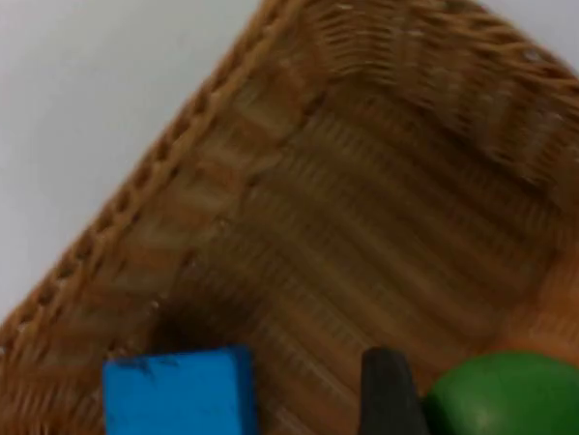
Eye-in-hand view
Point to the blue cube, then give the depth in cm. It may not be in the frame, in which case answer "NOT_FOUND".
=> (177, 399), 21.8cm
Locate the basket and estimate the distance from the camera (cm). It may not be in the frame, in which case answer "NOT_FOUND".
=> (270, 128), 27.9cm
